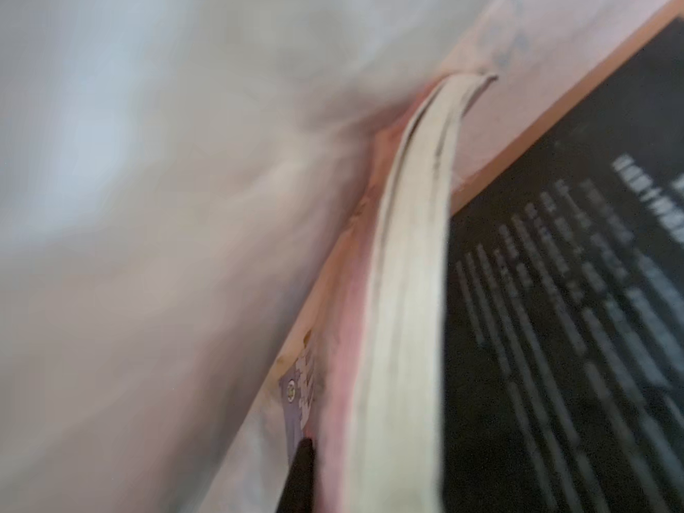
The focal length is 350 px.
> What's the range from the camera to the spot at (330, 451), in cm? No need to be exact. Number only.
7
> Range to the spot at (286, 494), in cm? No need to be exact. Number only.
7
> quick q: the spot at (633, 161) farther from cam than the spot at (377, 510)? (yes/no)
Yes
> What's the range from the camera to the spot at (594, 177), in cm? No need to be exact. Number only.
11
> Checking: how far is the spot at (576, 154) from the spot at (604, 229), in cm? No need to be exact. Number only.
3
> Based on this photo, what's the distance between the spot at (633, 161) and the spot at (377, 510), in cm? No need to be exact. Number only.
11
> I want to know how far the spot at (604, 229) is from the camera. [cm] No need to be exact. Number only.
10
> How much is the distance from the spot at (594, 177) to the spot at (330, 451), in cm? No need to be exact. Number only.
11
